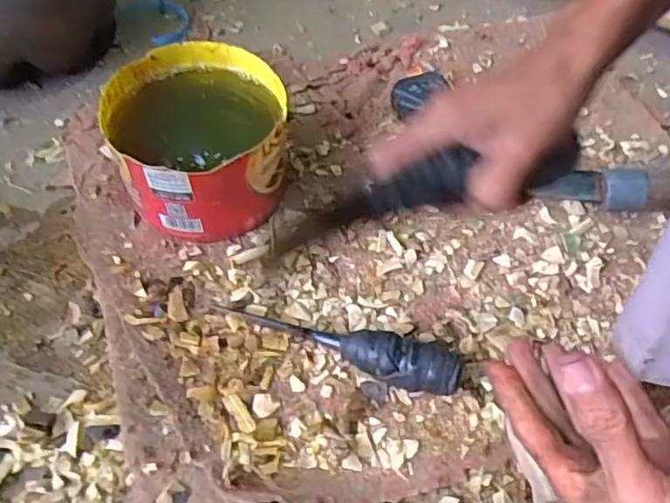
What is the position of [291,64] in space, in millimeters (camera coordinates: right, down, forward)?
(-48, -207, 688)

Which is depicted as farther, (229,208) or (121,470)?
(229,208)

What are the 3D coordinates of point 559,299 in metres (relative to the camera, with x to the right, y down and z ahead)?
(0.188, 0.040, 0.522)

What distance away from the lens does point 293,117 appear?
63.7cm

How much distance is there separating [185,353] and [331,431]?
0.426 ft

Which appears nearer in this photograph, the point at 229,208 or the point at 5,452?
the point at 5,452

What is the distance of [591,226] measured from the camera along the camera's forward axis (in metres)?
0.568

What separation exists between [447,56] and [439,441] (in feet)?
1.403

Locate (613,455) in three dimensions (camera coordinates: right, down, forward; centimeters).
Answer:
(10.7, 7.8, 24.0)

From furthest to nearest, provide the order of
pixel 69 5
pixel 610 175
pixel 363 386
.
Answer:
pixel 69 5 → pixel 610 175 → pixel 363 386

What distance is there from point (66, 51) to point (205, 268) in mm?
306

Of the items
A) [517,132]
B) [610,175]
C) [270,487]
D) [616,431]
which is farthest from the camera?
[610,175]

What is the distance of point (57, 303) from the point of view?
516 millimetres

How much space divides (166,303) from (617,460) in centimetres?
36.6

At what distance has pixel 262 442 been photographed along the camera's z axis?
447mm

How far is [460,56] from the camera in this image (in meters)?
0.692

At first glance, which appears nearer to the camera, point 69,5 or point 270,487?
point 270,487

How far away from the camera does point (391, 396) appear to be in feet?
1.559

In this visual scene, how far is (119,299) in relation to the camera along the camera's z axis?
510 millimetres

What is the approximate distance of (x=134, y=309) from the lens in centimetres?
50.3

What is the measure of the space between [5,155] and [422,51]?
1.464 ft

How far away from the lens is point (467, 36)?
71.7 cm

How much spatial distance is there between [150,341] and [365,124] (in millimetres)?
304
